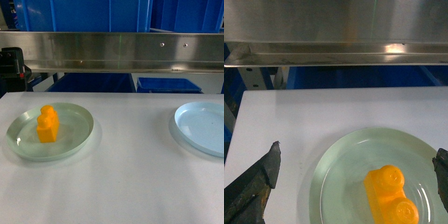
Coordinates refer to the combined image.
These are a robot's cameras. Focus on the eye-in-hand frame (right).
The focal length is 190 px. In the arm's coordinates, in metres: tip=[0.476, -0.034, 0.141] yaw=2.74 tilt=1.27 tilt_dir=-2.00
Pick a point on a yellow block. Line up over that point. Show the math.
Yellow block: pixel (391, 193)
Where the gripper would land: (340, 221)
Error right in the picture: about 0.045 m
Error up in the picture: about 0.012 m
Picture right, in the arm's axes = (cos(yaw), sin(yaw)) = (cos(2.74), sin(2.74)) = (-0.920, 0.391)
Picture up, in the arm's axes = (-sin(yaw), cos(yaw)) = (-0.391, -0.920)
Move = error right * picture right + error up * picture up = 0.045 * (-0.920, 0.391) + 0.012 * (-0.391, -0.920) = (-0.046, 0.007) m
Goal = tip + move = (0.476, -0.034) + (-0.046, 0.007) = (0.430, -0.027) m
Distance to move = sqrt((-0.046)^2 + 0.007^2) = 0.047 m
Lined up before moving (within 0.02 m)? 0.047 >= 0.02, so no
